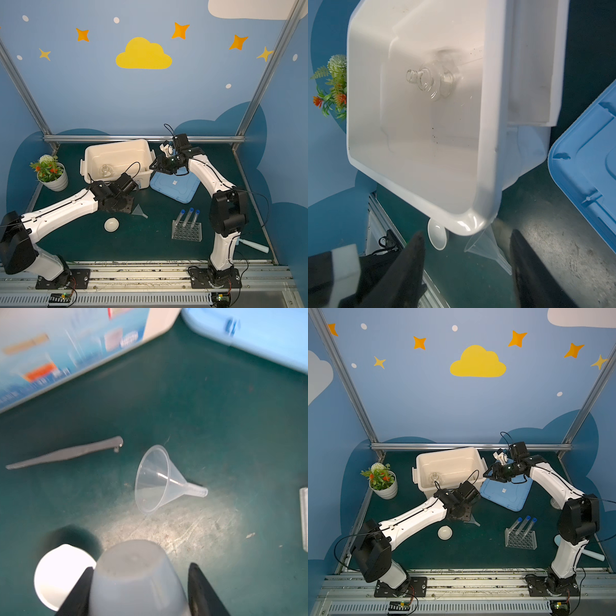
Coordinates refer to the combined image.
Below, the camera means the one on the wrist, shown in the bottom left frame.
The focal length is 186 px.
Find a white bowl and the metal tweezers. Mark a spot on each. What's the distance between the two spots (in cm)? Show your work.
White bowl: at (55, 574), depth ~ 19.6 cm
Metal tweezers: at (63, 453), depth ~ 20.3 cm
Offset across the image ~ 11.9 cm
Depth offset = 20.3 - 19.6 = 0.7 cm
Straight-line distance = sqrt(offset across the image**2 + depth offset**2) = sqrt(11.9**2 + 0.7**2) = 11.9 cm
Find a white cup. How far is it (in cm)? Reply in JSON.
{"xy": [135, 579], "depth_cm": 7.6}
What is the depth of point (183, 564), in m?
0.23
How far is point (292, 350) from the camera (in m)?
0.21
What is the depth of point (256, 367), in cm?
21.2
